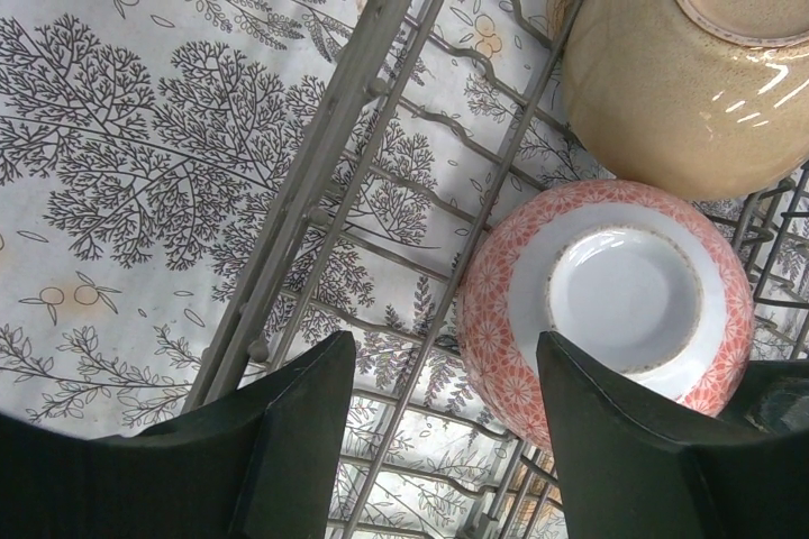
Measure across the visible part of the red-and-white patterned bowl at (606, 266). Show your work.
Physical span ~ 10.3 cm
Edges: (459, 335), (745, 279)
Span in the image = sqrt((745 - 459)**2 + (335 - 279)**2) = 291 px
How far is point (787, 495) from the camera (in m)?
0.045
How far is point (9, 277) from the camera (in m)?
0.150
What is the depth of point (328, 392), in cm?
11.6
